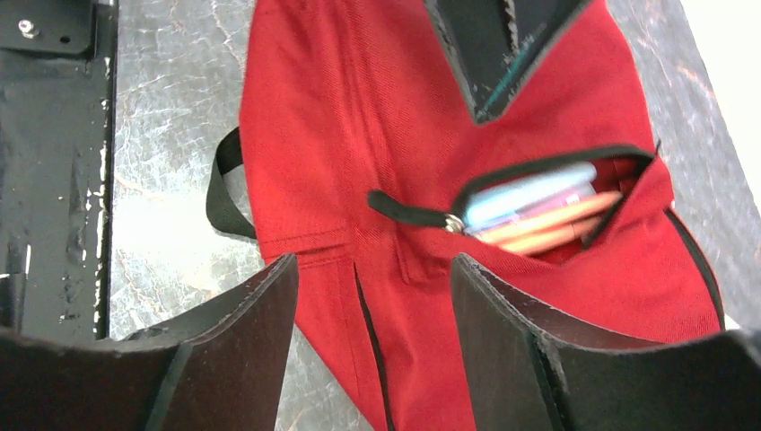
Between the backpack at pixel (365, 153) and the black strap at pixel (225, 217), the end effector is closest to the backpack.
